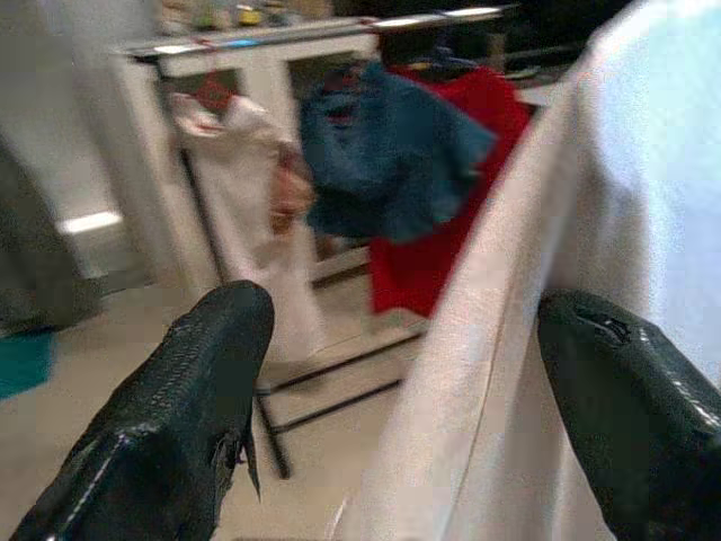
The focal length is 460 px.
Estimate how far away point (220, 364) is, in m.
0.071
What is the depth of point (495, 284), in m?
0.099
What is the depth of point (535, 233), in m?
0.100
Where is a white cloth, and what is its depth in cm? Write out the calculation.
Location: (249, 245)
Endpoints: (225, 113), (307, 357)
Size in pixels = sqrt((307 - 225)^2 + (357 - 113)^2) = 257 px
Real size: about 51.5 cm
Distance = focal length * real size / size in pixels = 460 * 51.5 / 257 = 92.2 cm
